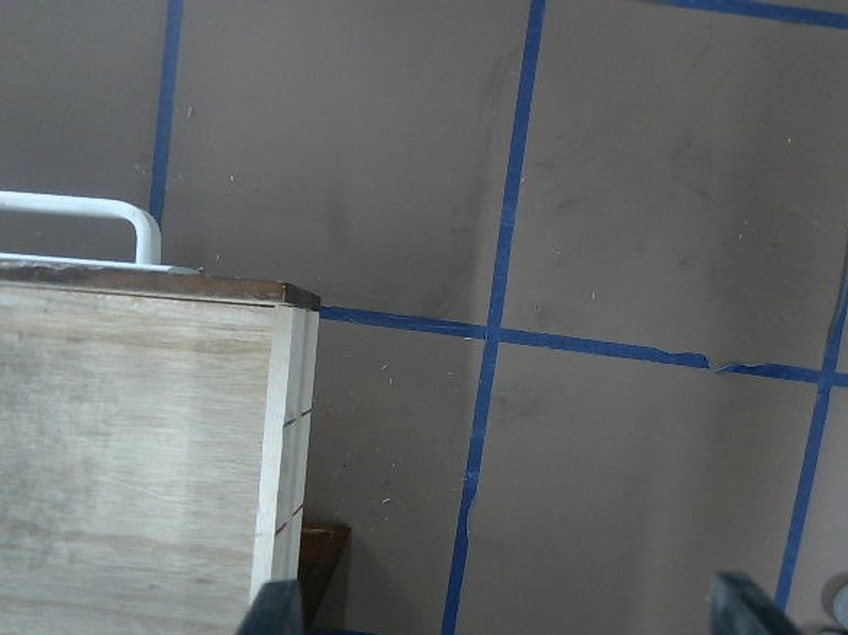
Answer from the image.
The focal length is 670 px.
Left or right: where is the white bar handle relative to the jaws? Left.
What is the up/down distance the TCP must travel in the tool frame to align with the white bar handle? 11 centimetres up.
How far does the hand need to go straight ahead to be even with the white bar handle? Approx. 19 centimetres.
